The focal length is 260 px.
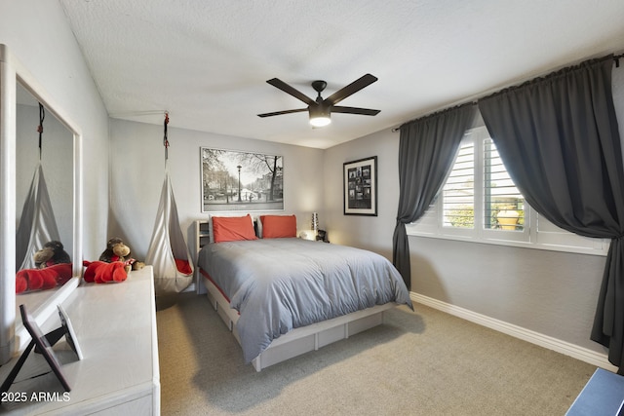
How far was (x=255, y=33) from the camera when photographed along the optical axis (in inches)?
67.4

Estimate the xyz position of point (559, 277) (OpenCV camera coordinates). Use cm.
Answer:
(209, 59, 220)

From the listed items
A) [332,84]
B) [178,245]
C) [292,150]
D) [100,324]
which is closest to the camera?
[100,324]

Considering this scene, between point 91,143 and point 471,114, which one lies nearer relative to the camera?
point 91,143

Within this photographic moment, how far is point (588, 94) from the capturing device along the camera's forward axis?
1.96 metres

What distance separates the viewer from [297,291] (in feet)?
6.48

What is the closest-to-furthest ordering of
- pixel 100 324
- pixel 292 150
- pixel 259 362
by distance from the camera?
pixel 100 324
pixel 259 362
pixel 292 150

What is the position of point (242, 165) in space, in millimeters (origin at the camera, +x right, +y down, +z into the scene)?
(-1118, -688, 4164)

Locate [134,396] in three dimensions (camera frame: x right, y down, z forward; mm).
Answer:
(-484, 511, 706)

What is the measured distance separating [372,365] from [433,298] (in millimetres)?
1542

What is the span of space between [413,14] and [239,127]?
265 centimetres

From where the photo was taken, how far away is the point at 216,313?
3012 millimetres

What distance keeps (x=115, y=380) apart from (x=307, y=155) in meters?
4.42

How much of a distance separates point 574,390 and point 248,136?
4.37m

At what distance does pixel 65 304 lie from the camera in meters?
1.29

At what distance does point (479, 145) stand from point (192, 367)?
131 inches

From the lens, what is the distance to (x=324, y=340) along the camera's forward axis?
2260mm

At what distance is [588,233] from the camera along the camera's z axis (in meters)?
2.00

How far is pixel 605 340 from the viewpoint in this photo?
192 centimetres

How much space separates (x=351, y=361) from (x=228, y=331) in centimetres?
122

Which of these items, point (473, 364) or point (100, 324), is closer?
point (100, 324)

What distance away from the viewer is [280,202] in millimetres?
4559
